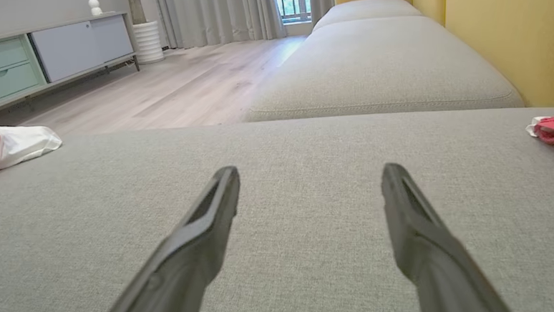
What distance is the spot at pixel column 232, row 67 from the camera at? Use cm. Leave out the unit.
277
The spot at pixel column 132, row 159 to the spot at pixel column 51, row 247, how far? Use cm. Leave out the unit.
16
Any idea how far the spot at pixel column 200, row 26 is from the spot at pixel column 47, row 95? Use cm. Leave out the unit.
182
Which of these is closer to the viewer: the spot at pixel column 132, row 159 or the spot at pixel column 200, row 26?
spot at pixel column 132, row 159
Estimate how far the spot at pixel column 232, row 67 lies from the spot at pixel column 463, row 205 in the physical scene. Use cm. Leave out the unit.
265
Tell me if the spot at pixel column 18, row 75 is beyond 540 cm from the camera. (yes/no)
No
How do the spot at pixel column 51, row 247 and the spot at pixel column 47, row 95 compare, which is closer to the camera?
spot at pixel column 51, row 247
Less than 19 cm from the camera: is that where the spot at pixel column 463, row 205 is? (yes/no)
No
